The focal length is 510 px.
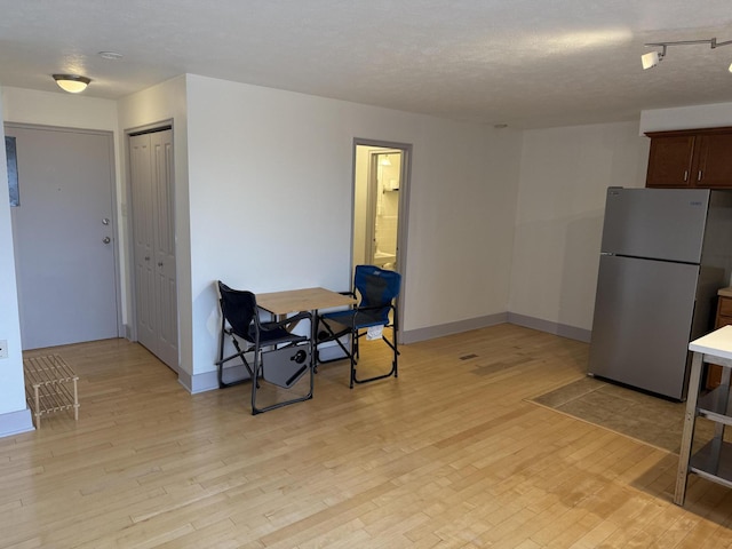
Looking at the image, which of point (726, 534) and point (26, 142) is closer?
point (726, 534)

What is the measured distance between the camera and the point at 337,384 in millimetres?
4281

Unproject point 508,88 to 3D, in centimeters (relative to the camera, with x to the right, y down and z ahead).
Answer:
(106, -139, 378)

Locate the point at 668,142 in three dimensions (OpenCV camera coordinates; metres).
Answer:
(2.65, -1.16, 4.44)

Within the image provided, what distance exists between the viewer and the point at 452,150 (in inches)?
219

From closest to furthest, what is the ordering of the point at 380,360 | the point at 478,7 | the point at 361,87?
the point at 478,7, the point at 361,87, the point at 380,360

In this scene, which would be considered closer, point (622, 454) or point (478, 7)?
point (478, 7)

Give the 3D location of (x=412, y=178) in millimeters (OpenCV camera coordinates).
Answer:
(480, -989, 5258)

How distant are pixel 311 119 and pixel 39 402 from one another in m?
3.01

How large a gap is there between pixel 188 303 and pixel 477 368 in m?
2.66

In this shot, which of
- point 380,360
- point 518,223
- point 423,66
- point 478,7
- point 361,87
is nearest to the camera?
point 478,7

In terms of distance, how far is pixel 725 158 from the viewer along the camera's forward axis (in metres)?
4.11

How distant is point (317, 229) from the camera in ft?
14.9

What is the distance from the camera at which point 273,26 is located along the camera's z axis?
8.23 feet

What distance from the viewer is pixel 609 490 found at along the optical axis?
113 inches

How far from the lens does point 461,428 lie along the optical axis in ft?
11.7

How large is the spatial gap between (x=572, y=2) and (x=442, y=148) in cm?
336

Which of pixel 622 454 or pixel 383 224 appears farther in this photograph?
pixel 383 224

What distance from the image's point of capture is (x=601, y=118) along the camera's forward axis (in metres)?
5.09

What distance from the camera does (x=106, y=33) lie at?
2721 mm

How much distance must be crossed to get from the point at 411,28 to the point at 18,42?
7.52 ft

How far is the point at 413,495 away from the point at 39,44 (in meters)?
3.35

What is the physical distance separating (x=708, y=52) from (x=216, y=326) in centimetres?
370
